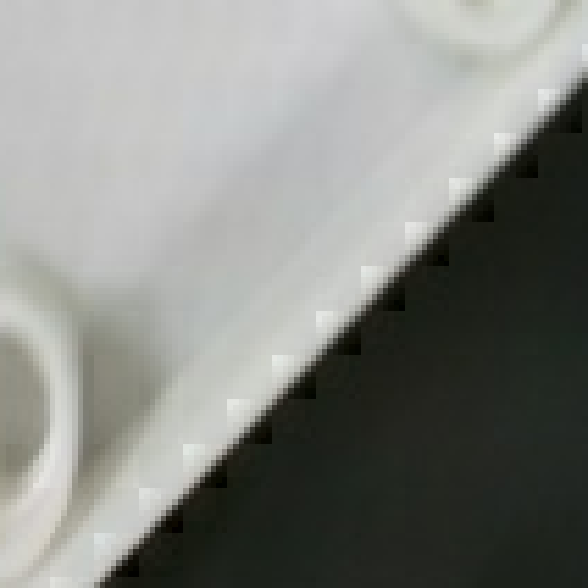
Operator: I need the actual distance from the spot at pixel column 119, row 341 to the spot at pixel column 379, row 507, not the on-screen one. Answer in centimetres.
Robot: 6.8 centimeters
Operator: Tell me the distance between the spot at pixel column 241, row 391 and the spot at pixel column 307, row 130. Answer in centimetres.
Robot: 3.9 centimeters
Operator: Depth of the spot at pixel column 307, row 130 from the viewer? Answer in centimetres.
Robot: 20.4 centimeters
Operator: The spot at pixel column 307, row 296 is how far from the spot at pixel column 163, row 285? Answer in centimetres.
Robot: 3.3 centimeters
